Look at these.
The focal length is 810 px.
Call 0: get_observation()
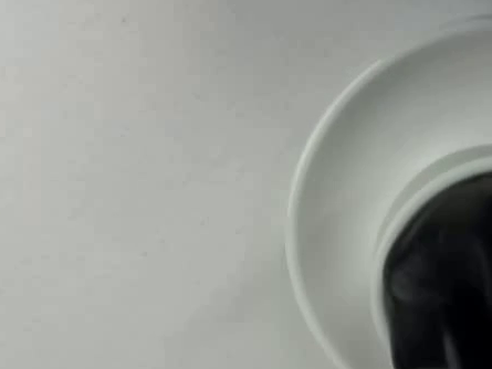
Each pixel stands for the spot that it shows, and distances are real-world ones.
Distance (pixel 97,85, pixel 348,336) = 10.0 centimeters
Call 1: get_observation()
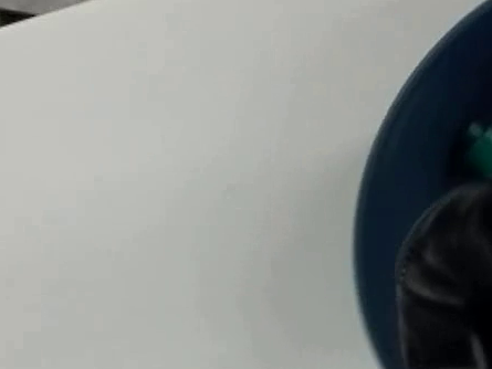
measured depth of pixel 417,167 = 27.2 centimeters
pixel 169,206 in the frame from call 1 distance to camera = 33.0 centimeters
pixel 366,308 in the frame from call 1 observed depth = 25.3 centimeters
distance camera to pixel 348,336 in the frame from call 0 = 22.7 centimeters
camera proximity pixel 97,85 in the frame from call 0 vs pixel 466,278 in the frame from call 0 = pixel 466,278 in the frame from call 0
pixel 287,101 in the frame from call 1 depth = 31.4 centimeters
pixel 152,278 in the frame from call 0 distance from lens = 25.5 centimeters
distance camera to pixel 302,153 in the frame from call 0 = 23.5 centimeters
